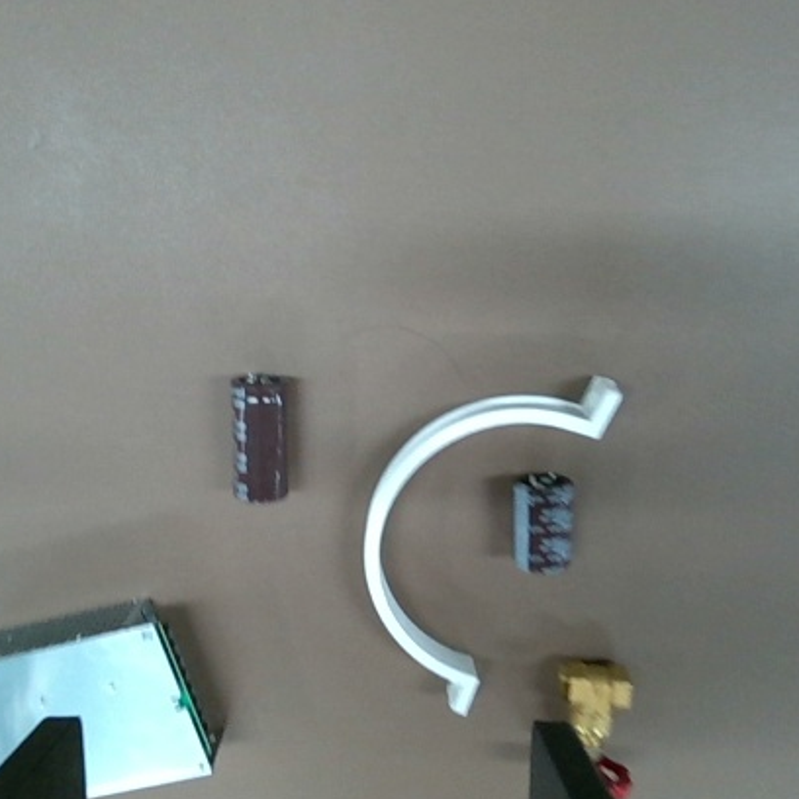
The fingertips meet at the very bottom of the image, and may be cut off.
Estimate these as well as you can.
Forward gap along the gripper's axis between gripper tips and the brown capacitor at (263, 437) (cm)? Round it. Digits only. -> 22
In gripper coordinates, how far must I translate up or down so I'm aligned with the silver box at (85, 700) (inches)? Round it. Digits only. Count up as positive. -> -3
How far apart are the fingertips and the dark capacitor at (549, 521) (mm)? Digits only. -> 248
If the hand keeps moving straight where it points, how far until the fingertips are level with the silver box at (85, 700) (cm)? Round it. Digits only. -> 24
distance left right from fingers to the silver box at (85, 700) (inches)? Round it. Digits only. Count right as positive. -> -5
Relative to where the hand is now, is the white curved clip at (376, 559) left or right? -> right
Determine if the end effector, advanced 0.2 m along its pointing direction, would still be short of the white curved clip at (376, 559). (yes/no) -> yes
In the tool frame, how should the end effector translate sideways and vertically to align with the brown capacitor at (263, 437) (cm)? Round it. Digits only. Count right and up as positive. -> -4, 6
